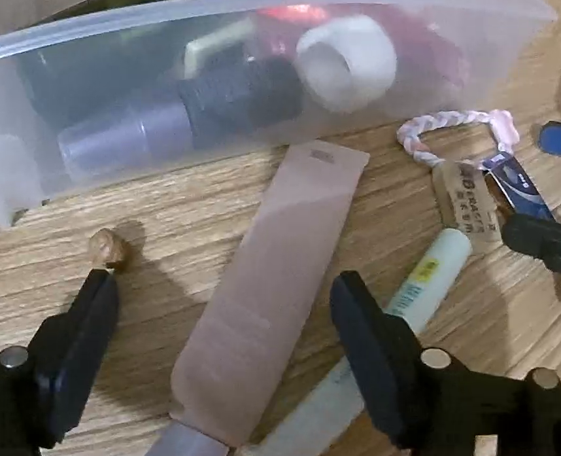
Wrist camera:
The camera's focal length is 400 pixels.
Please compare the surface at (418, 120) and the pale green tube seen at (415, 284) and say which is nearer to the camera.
the pale green tube seen at (415, 284)
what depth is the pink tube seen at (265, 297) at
around 12.7 cm
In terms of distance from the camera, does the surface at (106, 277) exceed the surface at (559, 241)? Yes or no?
no
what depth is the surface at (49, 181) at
around 11.7 cm
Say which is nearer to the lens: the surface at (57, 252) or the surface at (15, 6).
the surface at (57, 252)
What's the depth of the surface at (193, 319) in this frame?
around 12.5 cm
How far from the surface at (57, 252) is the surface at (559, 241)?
around 18.7 cm
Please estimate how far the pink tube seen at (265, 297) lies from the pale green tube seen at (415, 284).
around 5.1 cm
